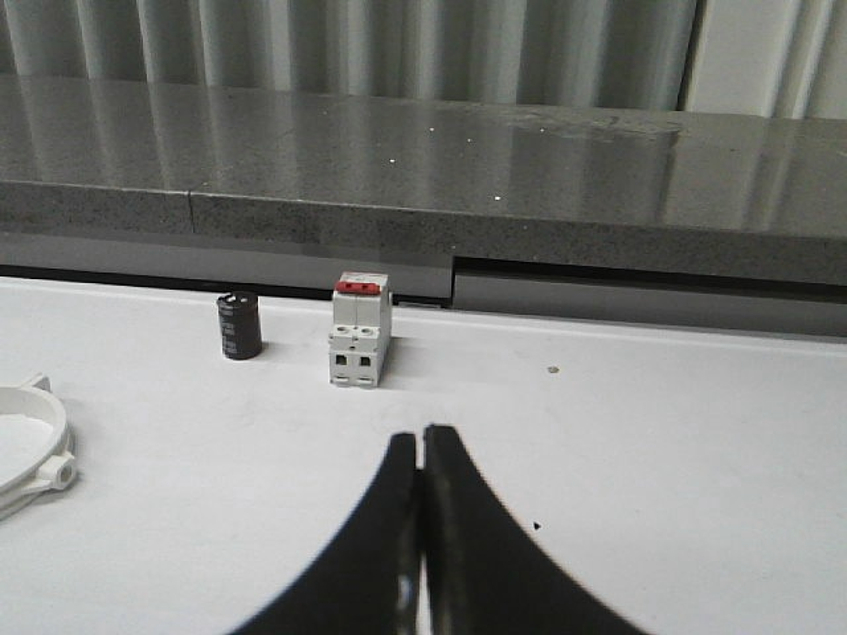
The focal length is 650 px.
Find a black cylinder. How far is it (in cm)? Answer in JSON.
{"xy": [240, 304], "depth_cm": 48.1}
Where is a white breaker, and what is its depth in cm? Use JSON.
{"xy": [360, 338], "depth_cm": 46.1}
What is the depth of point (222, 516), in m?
0.360
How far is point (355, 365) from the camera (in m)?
0.470
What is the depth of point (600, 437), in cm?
43.6
